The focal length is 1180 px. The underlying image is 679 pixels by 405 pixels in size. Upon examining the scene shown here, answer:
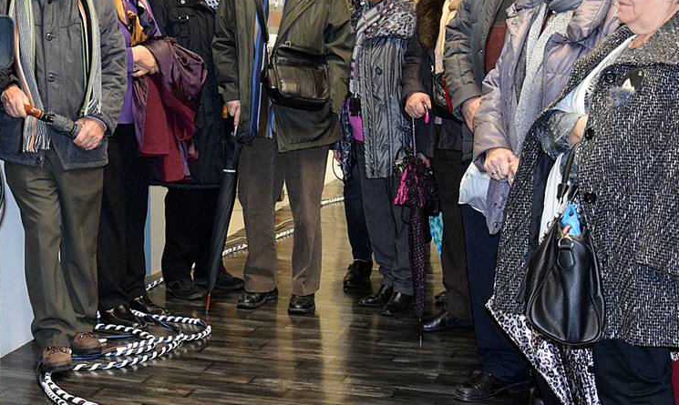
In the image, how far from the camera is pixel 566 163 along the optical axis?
9.77 ft

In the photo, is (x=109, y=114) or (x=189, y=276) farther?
(x=189, y=276)

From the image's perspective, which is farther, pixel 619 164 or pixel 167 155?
pixel 167 155

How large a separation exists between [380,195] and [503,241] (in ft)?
6.48

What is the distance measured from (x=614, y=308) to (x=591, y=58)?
0.67 metres

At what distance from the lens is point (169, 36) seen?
5.10 metres

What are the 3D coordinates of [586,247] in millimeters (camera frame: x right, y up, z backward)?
(567, -101, -2821)

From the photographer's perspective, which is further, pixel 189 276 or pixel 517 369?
pixel 189 276

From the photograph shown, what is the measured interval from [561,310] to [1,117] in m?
2.25

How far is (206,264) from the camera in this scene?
5.59 m

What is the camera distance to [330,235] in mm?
6969

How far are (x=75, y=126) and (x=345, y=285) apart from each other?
1892 millimetres

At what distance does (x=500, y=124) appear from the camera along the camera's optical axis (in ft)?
12.3

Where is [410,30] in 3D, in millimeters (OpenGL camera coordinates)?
(293, 714, -4922)

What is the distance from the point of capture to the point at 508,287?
324 centimetres

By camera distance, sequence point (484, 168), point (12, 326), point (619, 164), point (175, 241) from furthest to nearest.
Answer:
point (175, 241) → point (12, 326) → point (484, 168) → point (619, 164)

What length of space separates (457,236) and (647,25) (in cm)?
195

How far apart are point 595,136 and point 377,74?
87.7 inches

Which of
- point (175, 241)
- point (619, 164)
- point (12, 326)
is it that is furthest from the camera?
point (175, 241)

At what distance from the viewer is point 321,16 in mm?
5066

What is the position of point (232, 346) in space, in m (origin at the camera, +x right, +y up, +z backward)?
(-0.42, -0.57, -4.67)

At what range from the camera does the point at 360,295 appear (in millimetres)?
5487

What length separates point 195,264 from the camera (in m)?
5.62
